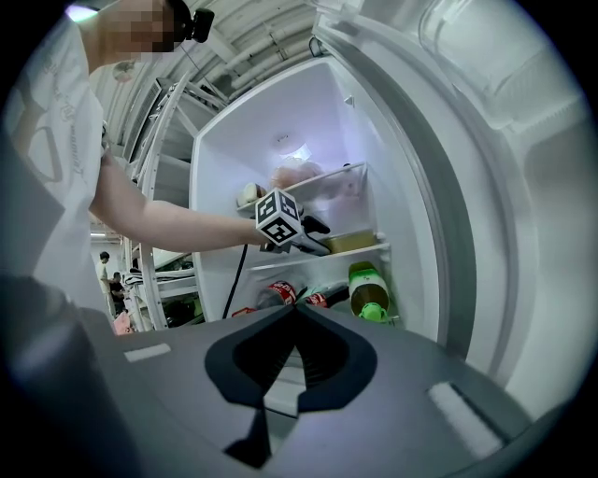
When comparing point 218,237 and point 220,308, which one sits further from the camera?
point 220,308

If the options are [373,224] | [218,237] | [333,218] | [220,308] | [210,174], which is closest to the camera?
[218,237]

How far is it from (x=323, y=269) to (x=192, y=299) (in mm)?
864

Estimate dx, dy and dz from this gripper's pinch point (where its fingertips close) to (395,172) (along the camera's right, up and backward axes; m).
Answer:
(0.145, 0.146, -0.062)

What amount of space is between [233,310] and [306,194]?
408 millimetres

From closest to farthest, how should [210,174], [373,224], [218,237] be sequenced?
[218,237] < [210,174] < [373,224]

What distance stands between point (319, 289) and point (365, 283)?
0.952 ft

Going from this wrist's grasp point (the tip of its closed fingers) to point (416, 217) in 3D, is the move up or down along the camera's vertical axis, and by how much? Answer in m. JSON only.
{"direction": "up", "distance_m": 0.077}

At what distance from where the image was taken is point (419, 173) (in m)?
0.106

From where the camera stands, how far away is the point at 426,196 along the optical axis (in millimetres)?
108

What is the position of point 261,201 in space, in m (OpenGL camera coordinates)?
(-0.080, 0.076, -0.286)

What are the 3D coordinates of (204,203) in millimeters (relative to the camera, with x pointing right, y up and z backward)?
(-260, 93, -337)

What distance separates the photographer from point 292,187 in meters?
0.369

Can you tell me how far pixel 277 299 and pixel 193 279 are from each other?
273 mm

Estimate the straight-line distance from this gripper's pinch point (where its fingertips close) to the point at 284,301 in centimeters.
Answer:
32.5

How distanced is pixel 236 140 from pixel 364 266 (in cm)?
59.4

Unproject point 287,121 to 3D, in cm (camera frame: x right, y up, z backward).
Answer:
(-3.6, 35.2, -35.8)

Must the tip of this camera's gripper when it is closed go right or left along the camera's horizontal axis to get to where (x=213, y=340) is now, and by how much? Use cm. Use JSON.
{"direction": "left", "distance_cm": 3.1}

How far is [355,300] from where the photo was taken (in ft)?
0.941

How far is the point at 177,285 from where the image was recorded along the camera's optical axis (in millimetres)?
318

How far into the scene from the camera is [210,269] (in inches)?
12.51

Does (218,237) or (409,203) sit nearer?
(409,203)

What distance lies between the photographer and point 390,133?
5.60 inches

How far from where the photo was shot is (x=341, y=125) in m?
0.385

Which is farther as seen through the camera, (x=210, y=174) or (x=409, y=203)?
(x=210, y=174)

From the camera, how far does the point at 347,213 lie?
56.9cm

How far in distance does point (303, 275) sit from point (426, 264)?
524 millimetres
